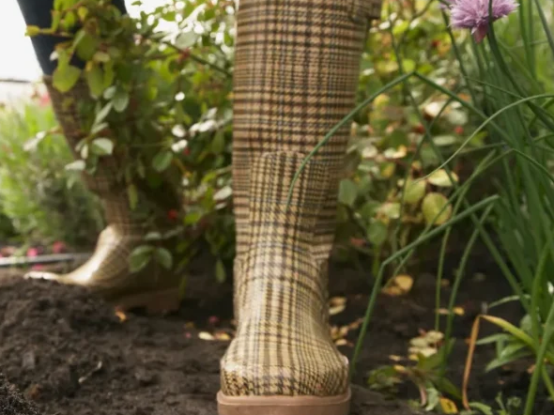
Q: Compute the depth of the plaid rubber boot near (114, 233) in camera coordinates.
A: roughly 153 centimetres
